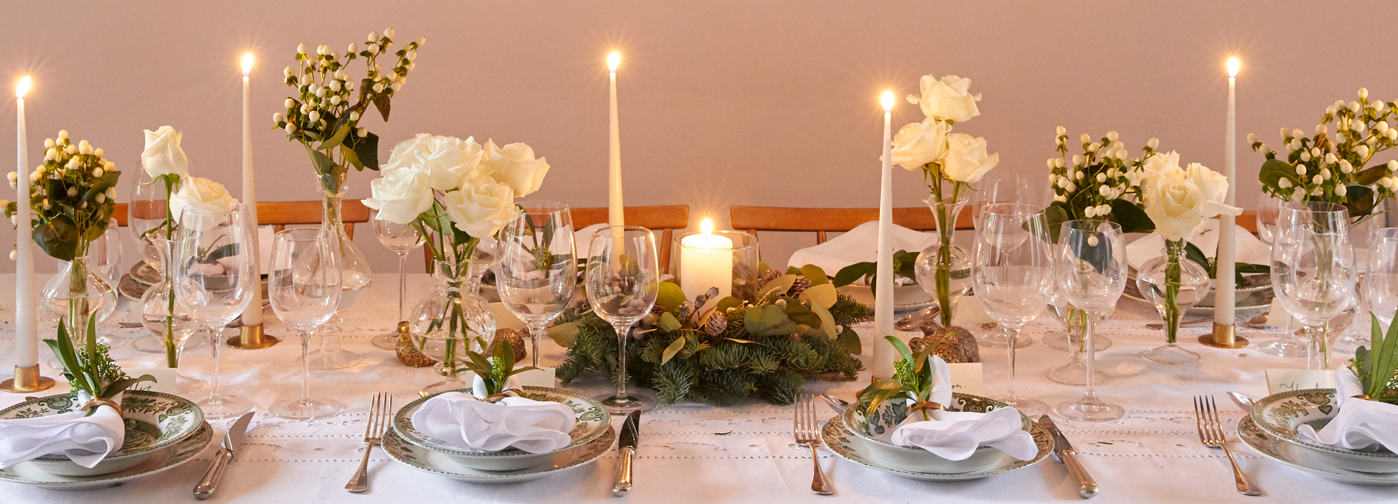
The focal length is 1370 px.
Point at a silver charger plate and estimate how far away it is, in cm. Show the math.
Pixel: (495, 478)
Endpoints: (389, 455), (610, 449)
Size in the image = √((610 - 389)² + (455 - 449)²) = 221 px
Actual size ≈ 23.4 cm
Depth = focal length × actual size / size in the image = 1370 × 23.4 / 221 = 145.1 cm
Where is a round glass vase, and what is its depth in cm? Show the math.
Pixel: (452, 322)
Endpoints: (445, 391), (459, 263)
Size in the image = √((459 - 445)² + (391 - 263)²) = 129 px
Actual size ≈ 17.0 cm
Depth = focal length × actual size / size in the image = 1370 × 17.0 / 129 = 180.5 cm
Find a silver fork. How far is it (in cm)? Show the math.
Pixel: (1219, 440)
Endpoints: (1195, 396), (1250, 495)
Size in the image = √((1250 - 1195)² + (495 - 396)²) = 113 px
Actual size ≈ 13.5 cm
Depth = focal length × actual size / size in the image = 1370 × 13.5 / 113 = 163.7 cm
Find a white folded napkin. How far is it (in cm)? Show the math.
Pixel: (495, 423)
Endpoints: (413, 416), (572, 428)
Size in the image = √((572 - 413)² + (428 - 416)²) = 159 px
Actual size ≈ 16.7 cm
Depth = focal length × actual size / size in the image = 1370 × 16.7 / 159 = 143.9 cm
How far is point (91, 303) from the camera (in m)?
1.910
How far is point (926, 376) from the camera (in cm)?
151.0
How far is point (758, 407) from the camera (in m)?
1.750
